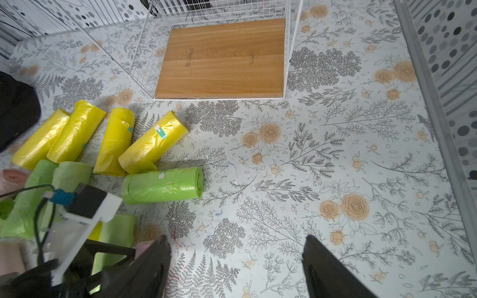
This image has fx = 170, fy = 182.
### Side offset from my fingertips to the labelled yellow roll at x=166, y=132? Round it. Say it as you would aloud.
Left thirteen centimetres

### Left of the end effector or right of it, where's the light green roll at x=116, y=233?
Left

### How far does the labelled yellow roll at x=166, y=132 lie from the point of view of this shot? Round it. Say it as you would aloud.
Thirty-two centimetres

